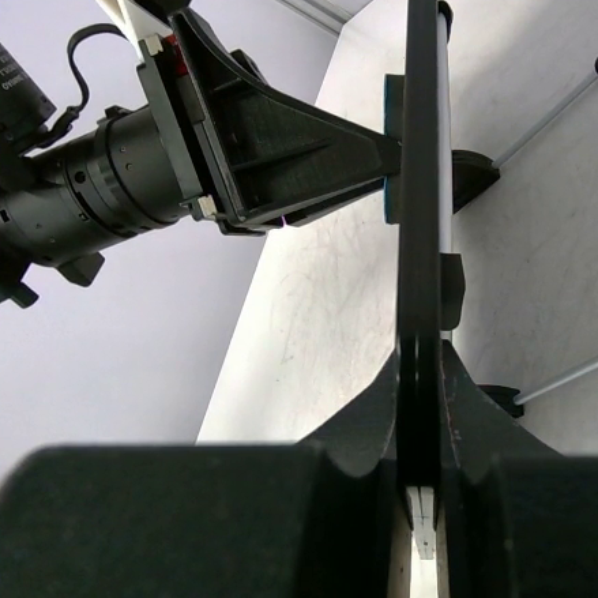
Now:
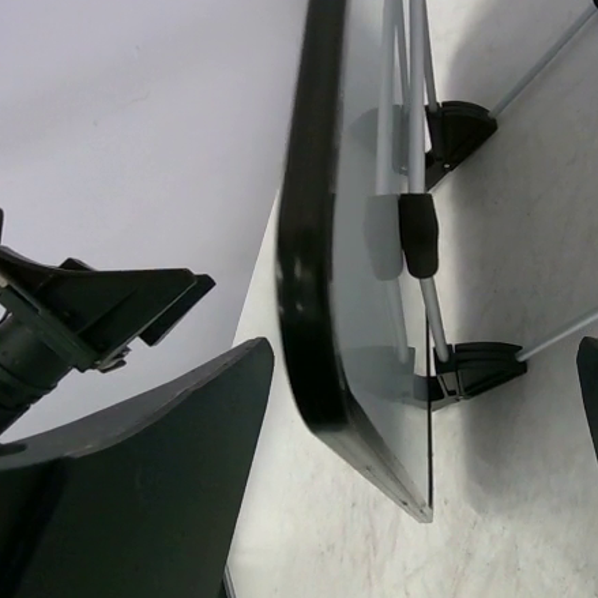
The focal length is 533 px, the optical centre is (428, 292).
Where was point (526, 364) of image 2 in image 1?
[523, 407]
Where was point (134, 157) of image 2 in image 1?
hidden
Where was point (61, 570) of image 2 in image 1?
on the gripper
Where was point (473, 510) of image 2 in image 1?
hidden
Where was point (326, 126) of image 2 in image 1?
moved
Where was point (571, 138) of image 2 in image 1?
[571, 193]
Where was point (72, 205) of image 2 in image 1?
hidden
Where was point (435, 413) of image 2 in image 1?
hidden
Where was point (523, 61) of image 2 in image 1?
[526, 116]
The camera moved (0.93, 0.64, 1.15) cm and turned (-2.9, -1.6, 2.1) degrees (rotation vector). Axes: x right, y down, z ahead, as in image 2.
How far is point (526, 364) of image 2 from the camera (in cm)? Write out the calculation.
Same point in image 1: (523, 407)
Lens distortion: small
Without the rotation = (523, 407) rotated by (2.9, 1.6, -2.1) degrees = (541, 376)
Disparity in x = 541 - 526 = 15 px
Pixels from centre = 541 - 428 = 113 px
Depth = (focal length * move right - pixels from centre * move ahead) / disparity = (533 * 0.93 - 113 * 1.15) / 15 = (495.69 - 129.95) / 15 = 365.74 / 15 = 24.4 cm
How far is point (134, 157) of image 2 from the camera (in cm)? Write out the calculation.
Same point in image 1: hidden, so can't triangulate
Depth by eye: about 70.8 cm
